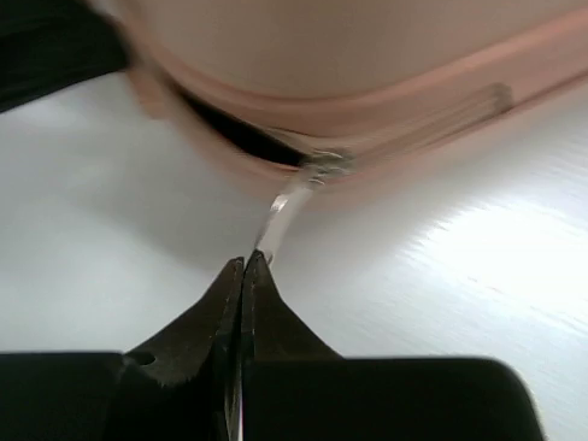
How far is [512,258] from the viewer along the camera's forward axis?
0.259 m

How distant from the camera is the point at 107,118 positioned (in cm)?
29.7

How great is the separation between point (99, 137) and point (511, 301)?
0.258m

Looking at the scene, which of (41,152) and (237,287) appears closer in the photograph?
(237,287)

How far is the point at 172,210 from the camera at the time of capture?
28.1cm

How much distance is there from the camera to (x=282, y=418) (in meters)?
0.031

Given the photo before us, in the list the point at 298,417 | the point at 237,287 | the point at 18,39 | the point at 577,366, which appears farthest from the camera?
the point at 577,366

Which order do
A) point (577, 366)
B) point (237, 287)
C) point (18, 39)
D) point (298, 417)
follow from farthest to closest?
point (577, 366), point (18, 39), point (237, 287), point (298, 417)

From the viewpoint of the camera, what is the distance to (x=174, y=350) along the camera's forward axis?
3.15 inches

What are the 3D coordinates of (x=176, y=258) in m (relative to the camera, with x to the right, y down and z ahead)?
(-0.069, 0.022, 0.275)

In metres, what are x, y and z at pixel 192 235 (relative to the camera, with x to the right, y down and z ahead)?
(-0.060, 0.009, 0.277)

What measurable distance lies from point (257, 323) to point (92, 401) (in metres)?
0.063

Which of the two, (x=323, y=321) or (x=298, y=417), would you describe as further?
(x=323, y=321)

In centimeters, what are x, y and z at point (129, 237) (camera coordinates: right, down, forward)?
(-9.9, 1.0, 28.0)

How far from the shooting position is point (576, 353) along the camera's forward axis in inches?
9.73

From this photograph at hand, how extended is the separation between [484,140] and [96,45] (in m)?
0.208

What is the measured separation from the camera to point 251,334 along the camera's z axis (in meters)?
0.088

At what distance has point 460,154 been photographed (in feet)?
0.893

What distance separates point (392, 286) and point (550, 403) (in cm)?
9.3

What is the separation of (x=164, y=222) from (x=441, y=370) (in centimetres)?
26.1

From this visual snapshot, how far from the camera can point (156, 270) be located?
275mm

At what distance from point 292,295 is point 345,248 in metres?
0.039

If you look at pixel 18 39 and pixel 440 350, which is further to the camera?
pixel 440 350
